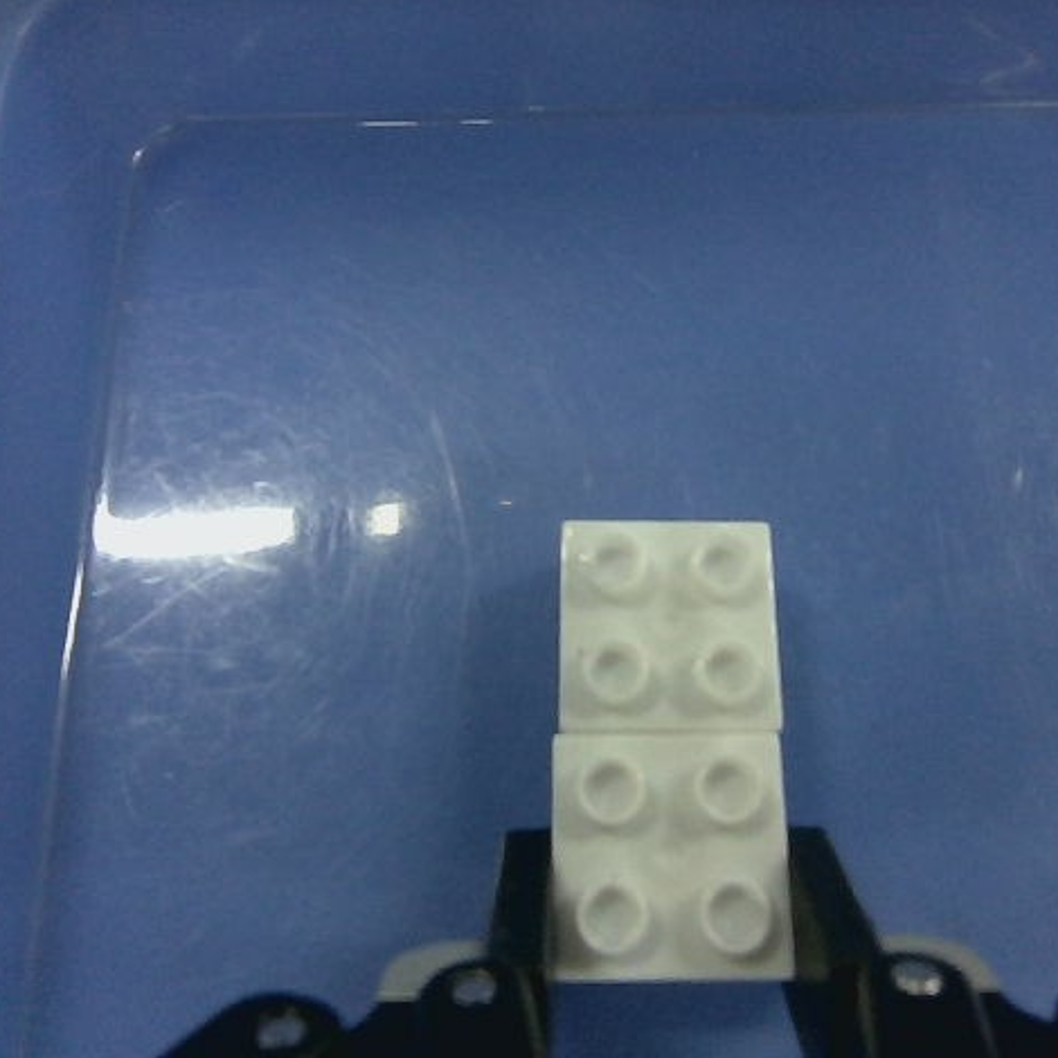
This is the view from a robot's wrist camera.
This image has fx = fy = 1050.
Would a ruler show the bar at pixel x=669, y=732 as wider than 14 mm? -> Yes
